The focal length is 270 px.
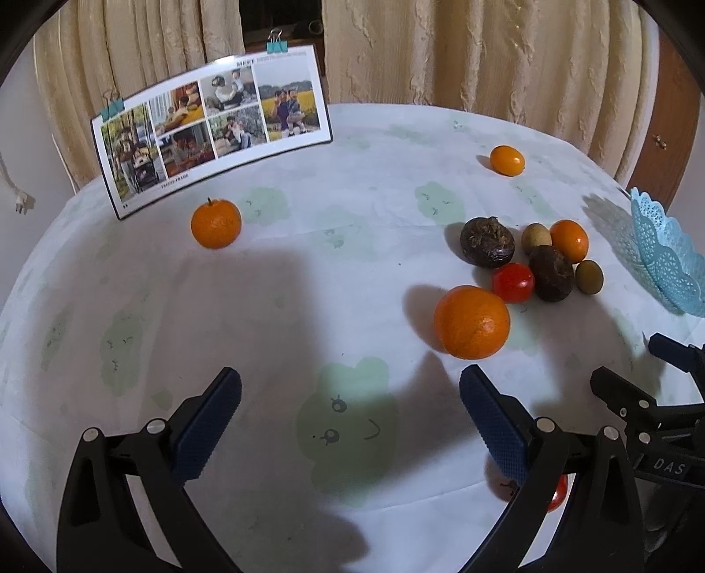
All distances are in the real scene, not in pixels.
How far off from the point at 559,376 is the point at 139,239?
35.8cm

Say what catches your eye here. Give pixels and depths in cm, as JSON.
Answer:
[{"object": "large orange", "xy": [472, 321], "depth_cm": 10.9}, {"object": "small orange", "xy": [216, 223], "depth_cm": 17.1}, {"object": "photo card", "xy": [212, 128], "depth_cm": 24.2}, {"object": "table", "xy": [309, 273], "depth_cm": 16.8}]

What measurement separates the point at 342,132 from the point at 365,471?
38.3 centimetres

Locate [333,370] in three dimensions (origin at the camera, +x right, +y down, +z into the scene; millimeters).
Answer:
(-8, 38, 128)

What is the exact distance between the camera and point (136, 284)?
0.17 metres

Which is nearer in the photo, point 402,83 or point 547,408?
point 547,408

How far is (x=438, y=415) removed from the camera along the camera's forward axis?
4.37 inches

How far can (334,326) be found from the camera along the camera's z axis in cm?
14.3

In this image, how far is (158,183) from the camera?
24.2 centimetres

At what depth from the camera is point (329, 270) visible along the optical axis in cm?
16.9

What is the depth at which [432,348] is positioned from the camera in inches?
5.25

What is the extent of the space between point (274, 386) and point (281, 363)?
0.042 feet

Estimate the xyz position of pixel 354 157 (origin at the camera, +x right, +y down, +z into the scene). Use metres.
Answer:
(0.006, -0.149, 0.277)

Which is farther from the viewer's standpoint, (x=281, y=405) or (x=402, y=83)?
(x=402, y=83)

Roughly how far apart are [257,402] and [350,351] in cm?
5.3

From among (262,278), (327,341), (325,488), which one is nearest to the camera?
(325,488)

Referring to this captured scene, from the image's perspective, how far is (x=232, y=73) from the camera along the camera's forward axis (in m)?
0.22

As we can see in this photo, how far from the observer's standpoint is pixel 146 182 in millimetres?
233
